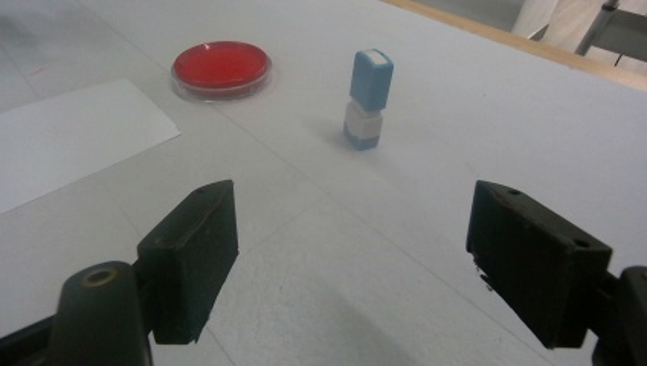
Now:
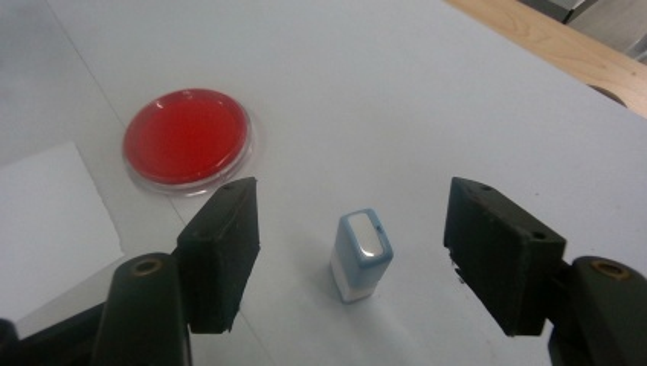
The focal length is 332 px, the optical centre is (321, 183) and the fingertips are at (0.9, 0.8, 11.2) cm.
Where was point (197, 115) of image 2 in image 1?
[229, 55]
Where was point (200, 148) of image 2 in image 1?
[234, 71]
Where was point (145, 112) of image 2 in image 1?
[190, 51]
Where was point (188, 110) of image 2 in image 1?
[222, 52]
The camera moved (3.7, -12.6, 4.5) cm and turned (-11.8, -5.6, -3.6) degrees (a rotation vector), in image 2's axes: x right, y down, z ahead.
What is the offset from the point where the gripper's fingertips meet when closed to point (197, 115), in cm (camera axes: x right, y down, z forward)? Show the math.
In image 1: (229, 55)
Lens distortion: small
Without the rotation = (229, 55) rotated by (11.8, 5.6, 3.6) degrees = (266, -33)
Parallax in y = -33 − 115 = -148 px
Pixels from centre = -33 − 183 = -216 px
Depth = (focal length × move down − pixels from centre × move ahead) / parallax = (332 × (-12.6) − (-216) × 4.5) / (-148) = (-4183.2 − (-972)) / (-148) = -3211.2 / (-148) = 21.7 cm
Right of the camera = (x − centre x) × depth / focal length = (197 − 321) × 21.7 / 332 = -8.1 cm
Down from the camera = (y − centre y) × depth / focal length = (115 − 183) × 21.7 / 332 = -4.4 cm
Offset = (right, down, depth) − fingertips = (-8.1, -4.4, 21.7) − (0.9, 0.8, 11.2) = (-9.0, -5.2, 10.5) cm
Would closing now pinch that exact spot? no
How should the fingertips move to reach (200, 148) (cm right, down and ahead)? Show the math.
In image 1: (234, 71)
Lens distortion: small
Without the rotation = (234, 71) rotated by (11.8, 5.6, 3.6) degrees = (271, -14)
Parallax in y = -14 − 148 = -162 px
Pixels from centre = -14 − 183 = -197 px
Depth = (focal length × move down − pixels from centre × move ahead) / parallax = (332 × (-12.6) − (-197) × 4.5) / (-162) = (-4183.2 − (-886.5)) / (-162) = -3296.7 / (-162) = 20.3 cm
Right of the camera = (x − centre x) × depth / focal length = (200 − 321) × 20.3 / 332 = -7.4 cm
Down from the camera = (y − centre y) × depth / focal length = (148 − 183) × 20.3 / 332 = -2.1 cm
Offset = (right, down, depth) − fingertips = (-7.4, -2.1, 20.3) − (0.9, 0.8, 11.2) = (-8.3, -2.9, 9.1) cm
Would closing now pinch that exact spot? no
